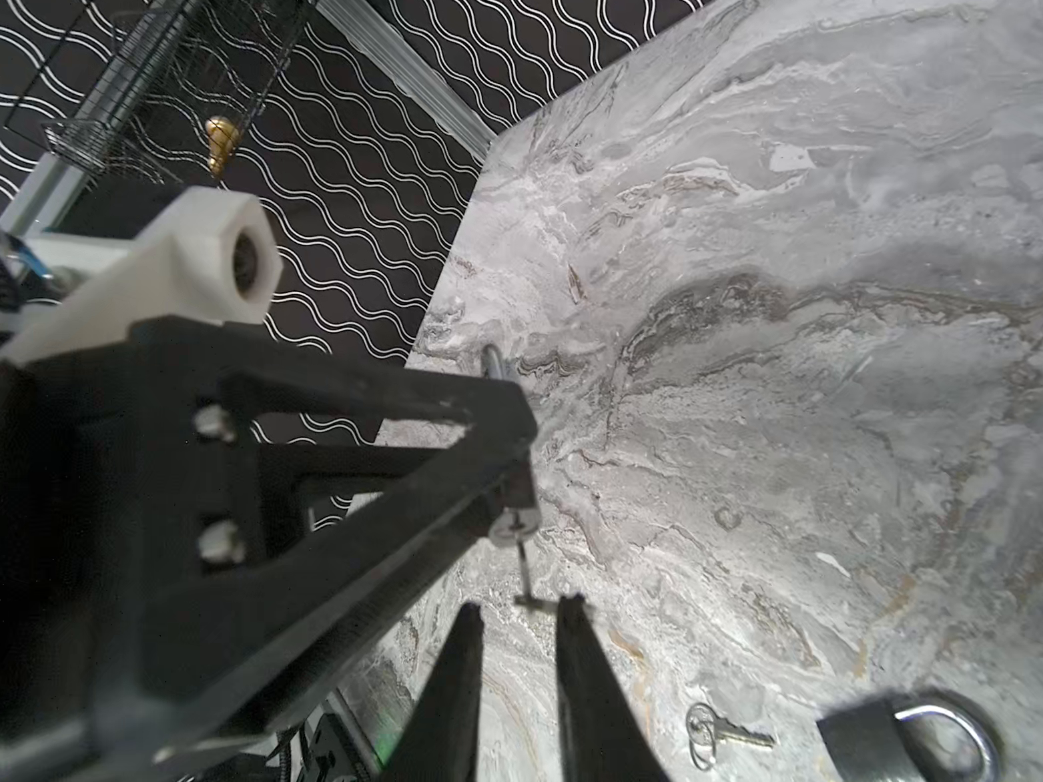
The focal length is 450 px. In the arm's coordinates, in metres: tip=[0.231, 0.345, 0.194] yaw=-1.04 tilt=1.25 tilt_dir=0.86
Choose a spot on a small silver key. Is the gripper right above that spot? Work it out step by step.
Small silver key: pixel (709, 727)
Spot straight below the gripper: (514, 626)
Offset right in the image ≈ -0.049 m (as if seen from straight overhead; perspective puts the point's pixel right of the landing spot)
Offset up in the image ≈ -0.016 m
Image right, in the arm's axes = (cos(yaw), sin(yaw)) = (cos(-1.04), sin(-1.04)) = (0.506, -0.862)
Image up, in the arm's axes = (-sin(yaw), cos(yaw)) = (0.862, 0.506)
Move = offset right × image right + offset up × image up = -0.049 × (0.506, -0.862) + (-0.016) × (0.862, 0.506) = (-0.039, 0.034) m
Target = tip + move = (0.231, 0.345) + (-0.039, 0.034) = (0.192, 0.379) m
Length of the move = √((-0.039)² + 0.034²) = 0.052 m
Lined up (within 0.02 m)? 0.052 ≥ 0.02, so no
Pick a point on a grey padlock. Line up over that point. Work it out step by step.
Grey padlock: pixel (864, 741)
Spot straight below the gripper: (514, 626)
Offset right in the image ≈ 0.018 m
Offset up in the image ≈ -0.021 m
Image right, in the arm's axes = (cos(yaw), sin(yaw)) = (cos(-1.04), sin(-1.04)) = (0.506, -0.862)
Image up, in the arm's axes = (-sin(yaw), cos(yaw)) = (0.862, 0.506)
Move = offset right × image right + offset up × image up = 0.018 × (0.506, -0.862) + (-0.021) × (0.862, 0.506) = (-0.009, -0.026) m
Target = tip + move = (0.231, 0.345) + (-0.009, -0.026) = (0.222, 0.319) m
Length of the move = √((-0.009)² + (-0.026)²) = 0.028 m
Lined up before moving (within 0.02 m)? 0.028 ≥ 0.02, so no
